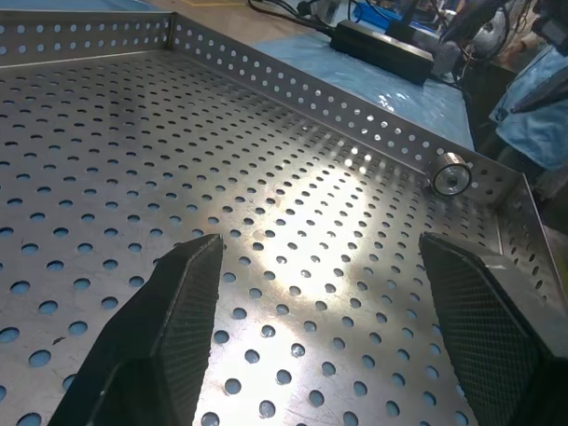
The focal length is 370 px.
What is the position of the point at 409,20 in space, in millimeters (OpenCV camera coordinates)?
(271, -413, 783)

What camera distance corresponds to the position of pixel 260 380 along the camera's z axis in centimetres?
14.4

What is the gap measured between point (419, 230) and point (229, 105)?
7.90 inches

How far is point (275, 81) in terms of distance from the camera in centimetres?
38.7

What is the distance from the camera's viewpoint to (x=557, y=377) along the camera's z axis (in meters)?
0.057

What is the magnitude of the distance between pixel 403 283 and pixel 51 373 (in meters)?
0.179

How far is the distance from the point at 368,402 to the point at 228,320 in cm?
6.8

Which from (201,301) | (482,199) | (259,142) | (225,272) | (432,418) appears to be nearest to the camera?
(201,301)

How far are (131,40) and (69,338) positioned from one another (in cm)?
33.2

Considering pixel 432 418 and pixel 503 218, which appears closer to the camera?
pixel 432 418

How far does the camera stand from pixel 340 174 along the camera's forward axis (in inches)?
12.15

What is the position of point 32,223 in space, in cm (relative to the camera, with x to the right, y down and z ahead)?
(-11.6, 0.5, 16.7)

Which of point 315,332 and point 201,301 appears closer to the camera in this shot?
point 201,301

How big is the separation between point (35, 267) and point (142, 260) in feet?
0.138

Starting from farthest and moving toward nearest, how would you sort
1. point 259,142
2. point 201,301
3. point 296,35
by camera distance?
point 296,35, point 259,142, point 201,301

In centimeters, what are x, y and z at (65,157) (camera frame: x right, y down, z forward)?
(-12.6, -3.2, 21.1)

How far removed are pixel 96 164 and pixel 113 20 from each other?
0.203 meters

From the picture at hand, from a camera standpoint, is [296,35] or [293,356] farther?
[296,35]

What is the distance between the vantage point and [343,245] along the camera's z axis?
23.2 centimetres

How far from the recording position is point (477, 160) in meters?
0.342

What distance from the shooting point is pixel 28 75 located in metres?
0.270

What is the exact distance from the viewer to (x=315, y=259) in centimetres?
21.3

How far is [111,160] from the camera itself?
0.735 feet
